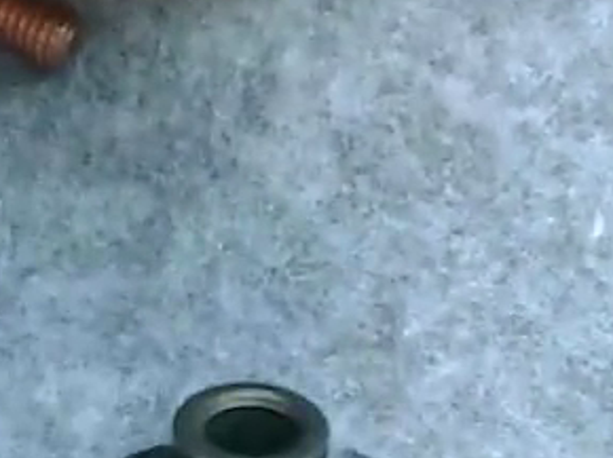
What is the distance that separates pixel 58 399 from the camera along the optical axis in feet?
0.422

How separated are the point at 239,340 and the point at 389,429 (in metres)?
0.024

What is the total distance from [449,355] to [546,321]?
14mm

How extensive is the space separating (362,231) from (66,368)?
0.143ft

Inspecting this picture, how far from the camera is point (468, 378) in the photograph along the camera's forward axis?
0.127 m

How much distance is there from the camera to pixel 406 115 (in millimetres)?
128

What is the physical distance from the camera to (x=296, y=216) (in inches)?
5.04

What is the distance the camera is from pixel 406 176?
0.419 feet

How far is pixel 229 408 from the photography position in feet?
0.363

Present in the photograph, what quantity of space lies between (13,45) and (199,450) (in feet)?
0.193

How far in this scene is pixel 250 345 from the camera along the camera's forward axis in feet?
0.420

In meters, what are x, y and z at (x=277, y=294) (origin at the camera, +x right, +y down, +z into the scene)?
(-0.004, 0.009, 0.128)

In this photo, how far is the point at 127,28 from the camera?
13.0 cm

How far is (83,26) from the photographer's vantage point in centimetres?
13.0

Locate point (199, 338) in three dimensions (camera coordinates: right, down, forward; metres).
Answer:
(-0.014, 0.015, 0.128)

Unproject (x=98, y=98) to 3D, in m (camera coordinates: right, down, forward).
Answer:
(-0.027, -0.017, 0.130)

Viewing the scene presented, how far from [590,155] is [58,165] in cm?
7.1
